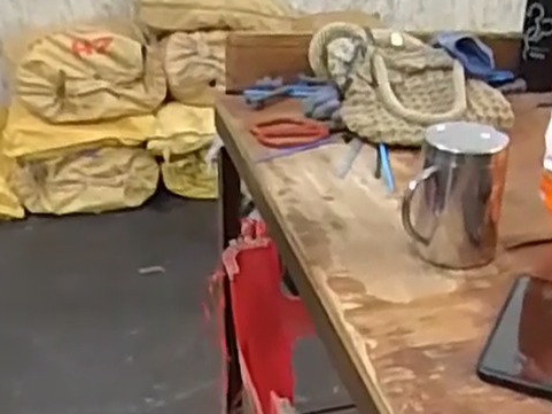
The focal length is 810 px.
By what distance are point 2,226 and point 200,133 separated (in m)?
0.570

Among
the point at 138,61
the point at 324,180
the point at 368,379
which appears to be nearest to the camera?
the point at 368,379

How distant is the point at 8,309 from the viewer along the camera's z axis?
1.973m

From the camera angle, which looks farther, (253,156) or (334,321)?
(253,156)

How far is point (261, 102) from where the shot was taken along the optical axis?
3.683 feet

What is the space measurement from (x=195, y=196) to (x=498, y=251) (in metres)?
1.692

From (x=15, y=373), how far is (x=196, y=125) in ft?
2.780

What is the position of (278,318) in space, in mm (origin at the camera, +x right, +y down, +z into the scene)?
(5, 160, 1181)

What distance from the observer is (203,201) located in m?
2.396

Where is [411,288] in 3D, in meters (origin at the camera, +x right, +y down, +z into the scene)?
(0.119, 0.071, 0.706)

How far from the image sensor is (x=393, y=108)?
101.0 centimetres

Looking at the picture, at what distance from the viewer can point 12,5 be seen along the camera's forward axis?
268.7 cm

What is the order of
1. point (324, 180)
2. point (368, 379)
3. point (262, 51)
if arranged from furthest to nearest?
point (262, 51) > point (324, 180) > point (368, 379)

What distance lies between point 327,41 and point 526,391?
599mm

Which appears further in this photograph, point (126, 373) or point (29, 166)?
point (29, 166)

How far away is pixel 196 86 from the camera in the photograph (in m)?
2.279

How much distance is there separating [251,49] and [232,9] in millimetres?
1126

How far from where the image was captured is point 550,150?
672mm

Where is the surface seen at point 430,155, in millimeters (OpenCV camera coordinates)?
(135, -45, 701)

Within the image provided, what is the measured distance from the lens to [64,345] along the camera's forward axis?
1830 millimetres

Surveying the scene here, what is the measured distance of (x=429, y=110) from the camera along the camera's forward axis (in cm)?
103.4

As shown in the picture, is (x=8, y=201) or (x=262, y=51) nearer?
(x=262, y=51)

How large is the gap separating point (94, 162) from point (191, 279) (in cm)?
53.6
